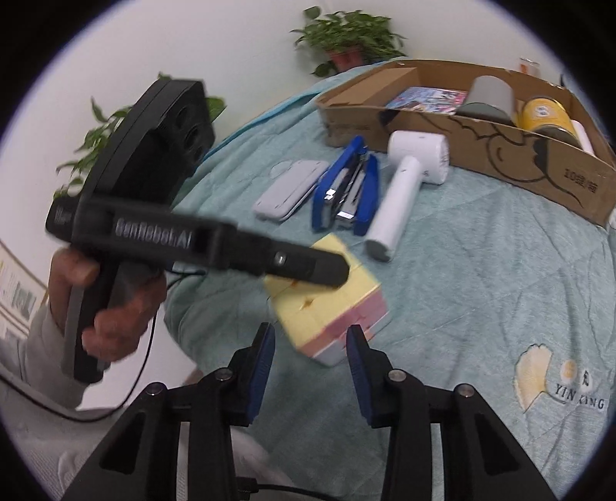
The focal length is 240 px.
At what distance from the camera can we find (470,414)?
0.05m

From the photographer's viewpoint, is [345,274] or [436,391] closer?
[436,391]

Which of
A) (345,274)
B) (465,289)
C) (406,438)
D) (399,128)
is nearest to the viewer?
(406,438)

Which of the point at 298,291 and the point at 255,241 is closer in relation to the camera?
the point at 255,241

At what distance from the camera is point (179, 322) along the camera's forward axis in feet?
0.73

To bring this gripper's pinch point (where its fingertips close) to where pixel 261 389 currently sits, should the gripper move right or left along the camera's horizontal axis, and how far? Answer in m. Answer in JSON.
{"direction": "left", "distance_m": 0.021}

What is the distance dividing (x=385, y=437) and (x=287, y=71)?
110.8 centimetres

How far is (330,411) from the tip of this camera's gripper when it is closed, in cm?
5.9

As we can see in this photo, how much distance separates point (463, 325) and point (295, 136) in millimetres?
427

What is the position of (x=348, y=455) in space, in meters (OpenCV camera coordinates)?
(0.023, 0.117, 0.109)

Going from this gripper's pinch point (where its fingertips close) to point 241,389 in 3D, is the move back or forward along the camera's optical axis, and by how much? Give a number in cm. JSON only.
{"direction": "back", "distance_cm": 5.7}

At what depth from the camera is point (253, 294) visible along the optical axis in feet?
0.69

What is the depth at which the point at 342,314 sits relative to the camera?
0.386 feet

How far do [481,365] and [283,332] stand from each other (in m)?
0.15

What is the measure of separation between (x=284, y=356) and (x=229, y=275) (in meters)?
0.11

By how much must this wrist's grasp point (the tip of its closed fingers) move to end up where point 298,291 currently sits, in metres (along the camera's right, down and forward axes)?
(-0.008, -0.022, 0.002)

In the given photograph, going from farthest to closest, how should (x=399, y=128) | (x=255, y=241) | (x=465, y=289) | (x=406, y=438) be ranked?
(x=399, y=128), (x=465, y=289), (x=255, y=241), (x=406, y=438)

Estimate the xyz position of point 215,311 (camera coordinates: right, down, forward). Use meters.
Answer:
(-0.093, 0.045, 0.214)

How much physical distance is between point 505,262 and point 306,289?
0.16 metres

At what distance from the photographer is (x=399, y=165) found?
205 mm

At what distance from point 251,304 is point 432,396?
0.551ft

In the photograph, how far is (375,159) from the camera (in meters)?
0.24

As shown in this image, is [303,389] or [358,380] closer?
[358,380]

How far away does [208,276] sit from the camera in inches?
9.72

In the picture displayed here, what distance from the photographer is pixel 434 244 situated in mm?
174

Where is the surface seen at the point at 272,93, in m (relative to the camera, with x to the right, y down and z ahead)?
(-0.154, -0.689, 0.754)

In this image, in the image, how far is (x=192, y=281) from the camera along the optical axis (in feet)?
0.83
